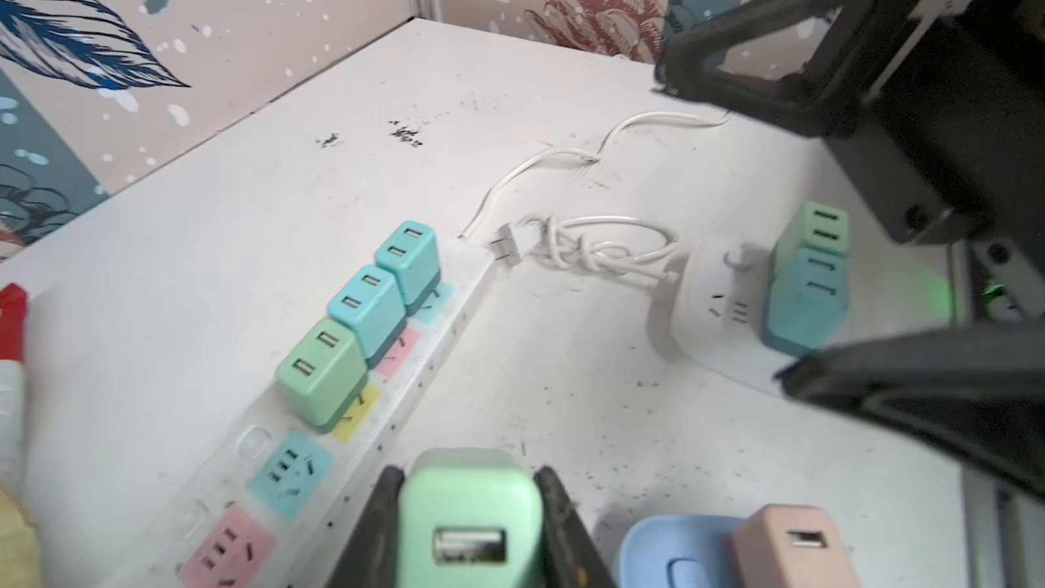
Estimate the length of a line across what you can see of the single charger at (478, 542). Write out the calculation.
Real size ≈ 2.5 cm
Endpoints: (398, 542), (541, 542)
Size in the image = 541 - 398 = 143 px
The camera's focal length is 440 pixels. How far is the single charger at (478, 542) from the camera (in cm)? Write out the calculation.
Depth = focal length × real size / size in the image = 440 × 2.5 / 143 = 7.7 cm
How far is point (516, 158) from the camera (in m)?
0.47
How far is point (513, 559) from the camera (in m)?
0.07
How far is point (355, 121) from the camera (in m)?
0.55
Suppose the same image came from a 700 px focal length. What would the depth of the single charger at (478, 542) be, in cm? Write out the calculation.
Depth = focal length × real size / size in the image = 700 × 2.5 / 143 = 12.2 cm
